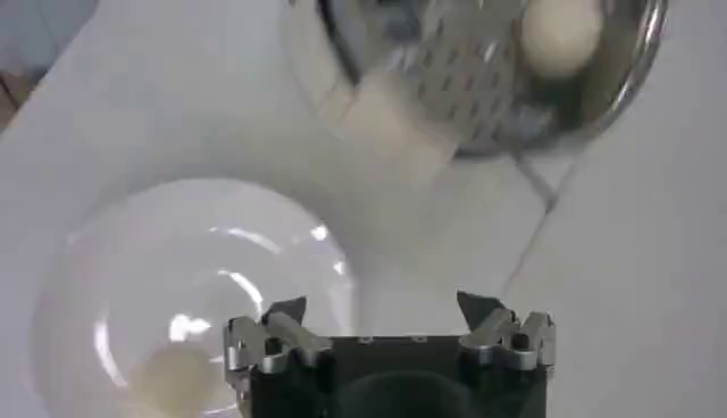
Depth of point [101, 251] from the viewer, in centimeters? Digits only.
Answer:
35.6
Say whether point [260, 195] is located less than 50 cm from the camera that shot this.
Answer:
yes
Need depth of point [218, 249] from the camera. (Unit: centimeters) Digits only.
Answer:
39.8
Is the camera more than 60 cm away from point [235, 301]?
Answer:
no
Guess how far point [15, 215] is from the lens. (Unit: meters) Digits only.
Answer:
0.333
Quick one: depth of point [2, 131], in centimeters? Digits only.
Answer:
32.5
